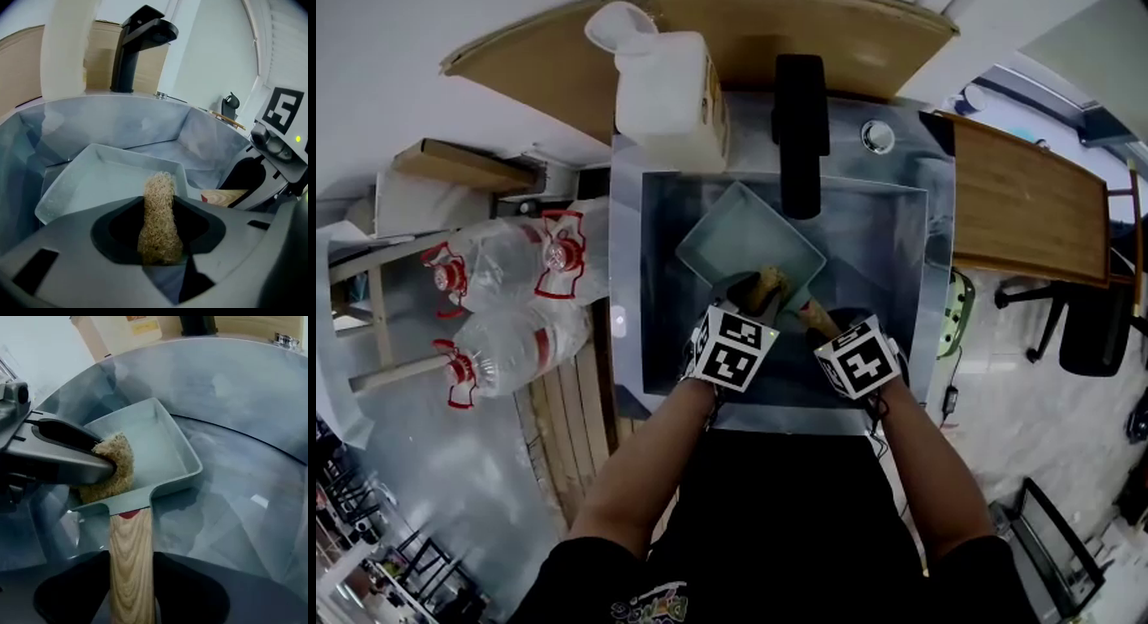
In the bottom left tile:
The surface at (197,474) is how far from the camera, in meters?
~0.126 m

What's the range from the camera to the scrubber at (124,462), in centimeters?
~13.6 cm

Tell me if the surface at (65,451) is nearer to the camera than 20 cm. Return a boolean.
True

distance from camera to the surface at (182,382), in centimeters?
~19.1 cm

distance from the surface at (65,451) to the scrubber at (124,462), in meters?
~0.060 m

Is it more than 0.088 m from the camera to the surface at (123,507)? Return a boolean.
True

